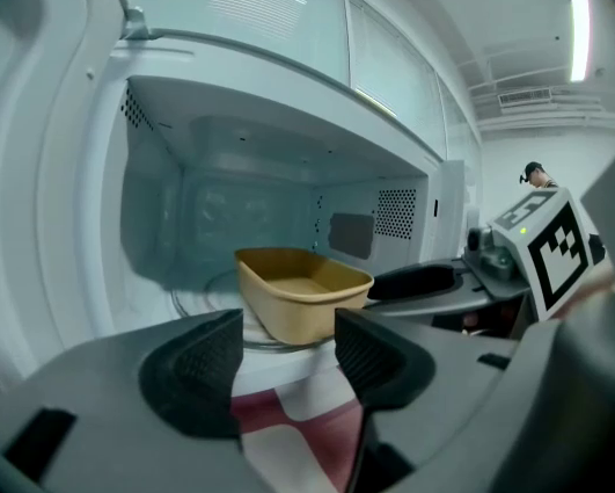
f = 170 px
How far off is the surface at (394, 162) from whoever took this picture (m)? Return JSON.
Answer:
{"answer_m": 0.163}
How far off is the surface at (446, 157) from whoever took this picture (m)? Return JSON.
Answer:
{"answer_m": 1.114}
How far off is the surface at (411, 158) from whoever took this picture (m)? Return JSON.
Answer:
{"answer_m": 0.156}
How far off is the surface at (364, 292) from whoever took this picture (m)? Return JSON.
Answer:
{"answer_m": 0.132}
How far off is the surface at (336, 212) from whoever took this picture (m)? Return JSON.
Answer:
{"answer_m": 0.336}
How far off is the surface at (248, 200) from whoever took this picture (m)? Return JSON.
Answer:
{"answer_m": 0.341}
